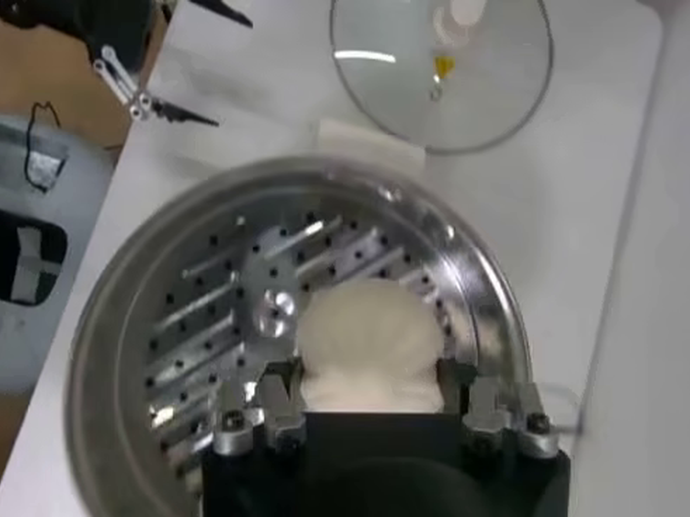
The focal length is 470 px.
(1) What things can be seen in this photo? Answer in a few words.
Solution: Metal steamer, white bun, glass lid, robot grippers, white table
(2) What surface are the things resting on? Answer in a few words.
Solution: A white tabletop
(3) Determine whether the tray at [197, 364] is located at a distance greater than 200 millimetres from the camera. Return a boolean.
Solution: True
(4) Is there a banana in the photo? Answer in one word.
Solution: No
